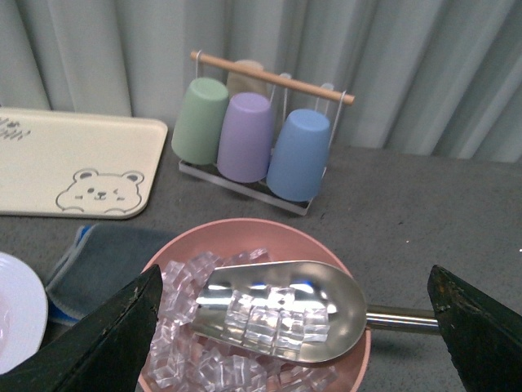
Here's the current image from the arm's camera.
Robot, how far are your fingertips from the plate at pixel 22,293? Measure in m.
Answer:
0.344 m
